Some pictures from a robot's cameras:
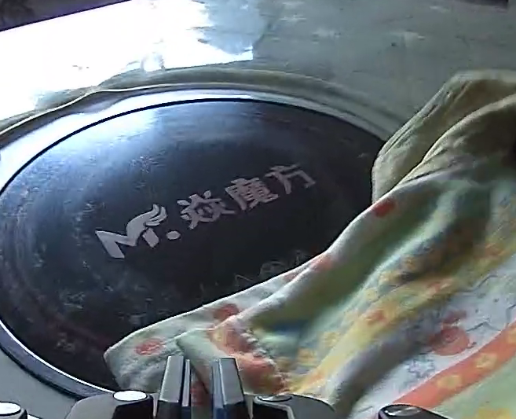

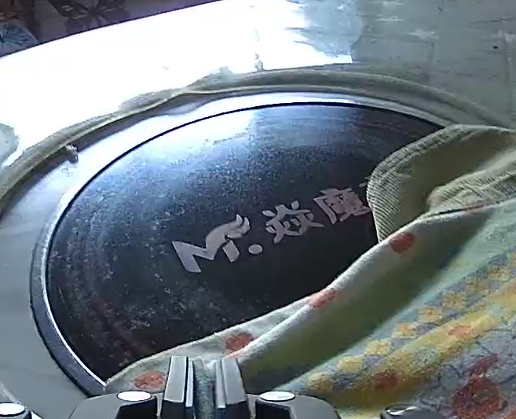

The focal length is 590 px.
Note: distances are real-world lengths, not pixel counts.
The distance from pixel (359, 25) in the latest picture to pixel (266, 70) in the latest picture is 12 centimetres.
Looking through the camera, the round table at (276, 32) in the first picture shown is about 47 centimetres away.
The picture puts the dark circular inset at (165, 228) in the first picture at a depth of 27 centimetres.
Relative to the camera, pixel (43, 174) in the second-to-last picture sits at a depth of 30 centimetres.
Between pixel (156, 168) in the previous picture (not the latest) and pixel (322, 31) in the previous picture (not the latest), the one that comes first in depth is pixel (156, 168) in the previous picture (not the latest).
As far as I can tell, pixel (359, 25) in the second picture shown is 46 centimetres from the camera.
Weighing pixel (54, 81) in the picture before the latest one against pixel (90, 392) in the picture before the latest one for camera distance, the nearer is pixel (90, 392) in the picture before the latest one.
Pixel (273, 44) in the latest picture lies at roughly 43 centimetres from the camera.
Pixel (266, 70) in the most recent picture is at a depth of 39 centimetres.
